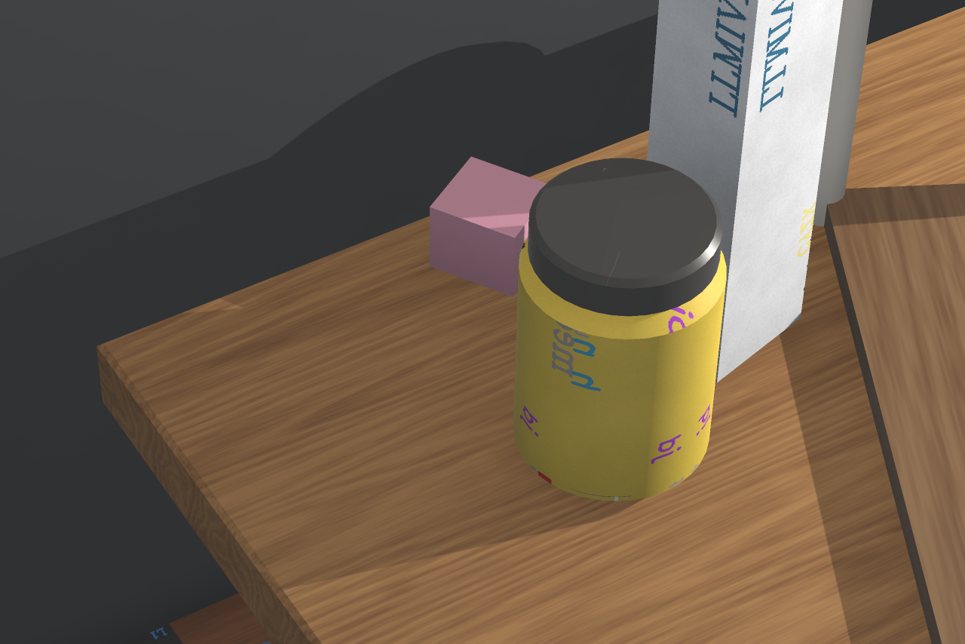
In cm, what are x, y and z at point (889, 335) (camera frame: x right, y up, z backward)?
(13.3, -0.5, -90.0)

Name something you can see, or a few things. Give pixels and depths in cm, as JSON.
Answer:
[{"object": "block", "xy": [482, 225], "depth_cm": 91.0}]

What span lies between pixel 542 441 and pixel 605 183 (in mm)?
84

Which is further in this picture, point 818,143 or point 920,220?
point 920,220

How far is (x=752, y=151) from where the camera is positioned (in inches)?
32.77

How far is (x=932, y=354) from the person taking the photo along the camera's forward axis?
89.4 cm

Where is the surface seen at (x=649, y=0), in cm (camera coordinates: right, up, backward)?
(9.1, 17.4, -149.4)

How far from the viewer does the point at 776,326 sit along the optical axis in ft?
2.98

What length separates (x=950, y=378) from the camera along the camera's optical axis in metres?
0.89

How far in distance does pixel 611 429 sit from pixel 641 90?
0.73 metres

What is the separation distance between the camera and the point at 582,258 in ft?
2.62

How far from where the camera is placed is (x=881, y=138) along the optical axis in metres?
0.99

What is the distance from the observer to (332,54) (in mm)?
1391

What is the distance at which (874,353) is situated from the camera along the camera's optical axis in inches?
35.19

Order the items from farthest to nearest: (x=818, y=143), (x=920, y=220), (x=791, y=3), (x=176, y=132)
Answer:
(x=176, y=132) → (x=920, y=220) → (x=818, y=143) → (x=791, y=3)

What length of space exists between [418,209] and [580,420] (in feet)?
2.23

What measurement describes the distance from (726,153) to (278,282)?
0.17 metres

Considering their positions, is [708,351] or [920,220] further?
[920,220]
